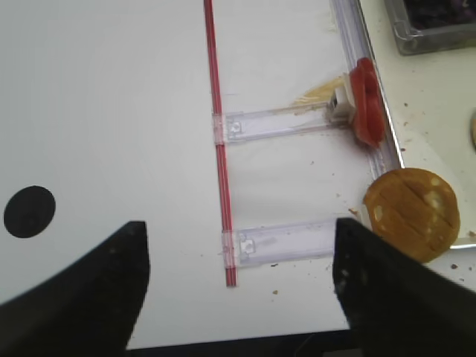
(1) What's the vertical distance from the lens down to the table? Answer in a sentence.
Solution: The lens's height over the table is 38.5cm.
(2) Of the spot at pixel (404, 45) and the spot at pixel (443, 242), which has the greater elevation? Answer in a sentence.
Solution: Of the spot at pixel (404, 45) and the spot at pixel (443, 242), the spot at pixel (443, 242) is higher.
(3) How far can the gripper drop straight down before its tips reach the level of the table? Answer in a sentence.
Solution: The tool tip's height over the table is 26.2cm.
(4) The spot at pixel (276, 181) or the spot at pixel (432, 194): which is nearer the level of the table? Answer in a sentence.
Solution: Of the spot at pixel (276, 181) and the spot at pixel (432, 194), the spot at pixel (276, 181) is lower.
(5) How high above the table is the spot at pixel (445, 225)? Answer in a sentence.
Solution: Relative to the table, the height of the spot at pixel (445, 225) is 6.4cm.
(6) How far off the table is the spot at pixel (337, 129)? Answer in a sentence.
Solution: Relative to the table, the height of the spot at pixel (337, 129) is 0.0cm.
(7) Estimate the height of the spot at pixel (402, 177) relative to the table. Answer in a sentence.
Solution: The spot at pixel (402, 177) is 4.7cm above the table.
